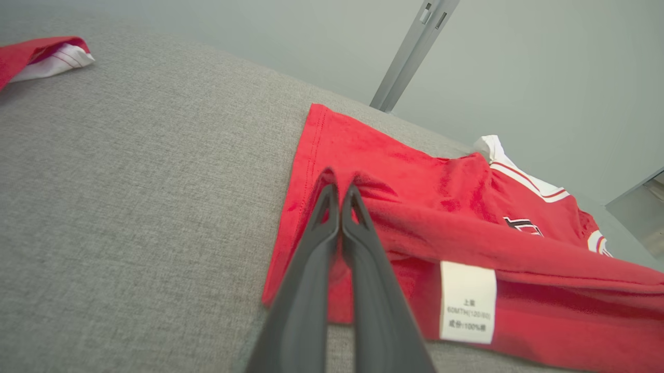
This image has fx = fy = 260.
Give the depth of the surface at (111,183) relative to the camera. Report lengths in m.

0.14 metres

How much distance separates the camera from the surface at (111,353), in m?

0.10 metres

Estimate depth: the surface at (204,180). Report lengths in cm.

16 centimetres

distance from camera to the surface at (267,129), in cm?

22 centimetres

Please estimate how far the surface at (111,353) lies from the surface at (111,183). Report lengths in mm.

89 millimetres

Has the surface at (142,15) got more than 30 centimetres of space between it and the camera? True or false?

True

